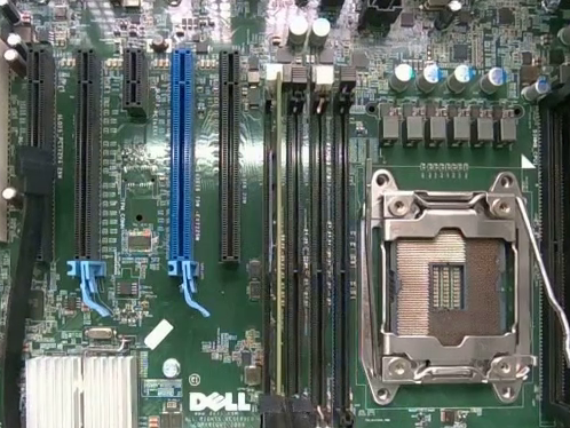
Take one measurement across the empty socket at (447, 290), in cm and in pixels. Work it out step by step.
Actual size ≈ 8.3 cm
Edge pixels: (445, 191), (449, 382)
Size in pixels = √((449 - 445)² + (382 - 191)²) = 191 px
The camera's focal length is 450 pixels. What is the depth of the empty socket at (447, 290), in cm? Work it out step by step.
Depth = focal length · actual size / size in pixels = 450 · 8.3 / 191 = 19.6 cm
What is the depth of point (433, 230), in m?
0.194
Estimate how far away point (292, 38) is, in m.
0.197
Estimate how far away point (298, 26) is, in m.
0.193
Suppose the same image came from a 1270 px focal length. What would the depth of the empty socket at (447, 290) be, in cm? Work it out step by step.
Depth = focal length · actual size / size in pixels = 1270 · 8.3 / 191 = 55.2 cm
